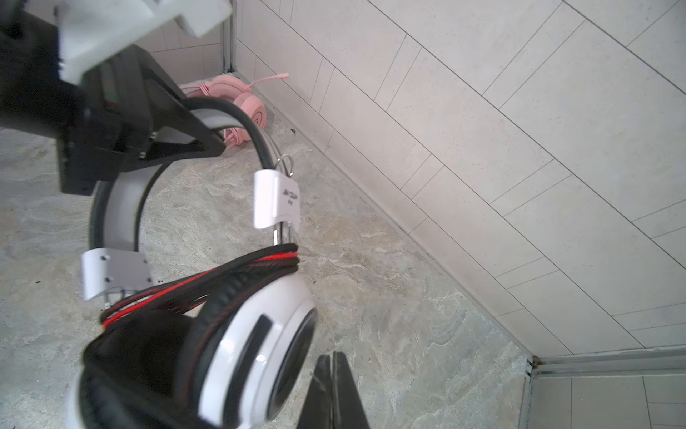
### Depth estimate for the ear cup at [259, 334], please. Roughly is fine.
It's about 13 centimeters away.

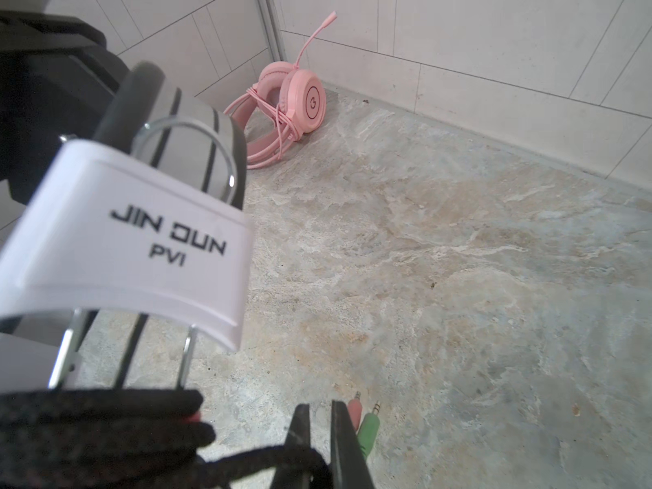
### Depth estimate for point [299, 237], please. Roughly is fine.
It's about 44 centimeters away.

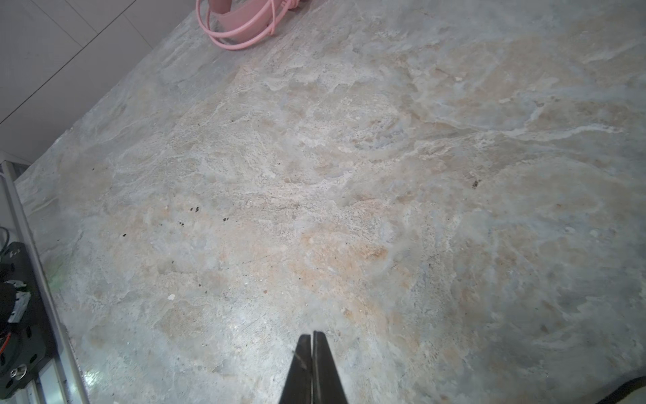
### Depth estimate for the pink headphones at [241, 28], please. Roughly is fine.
It's about 34 centimeters away.

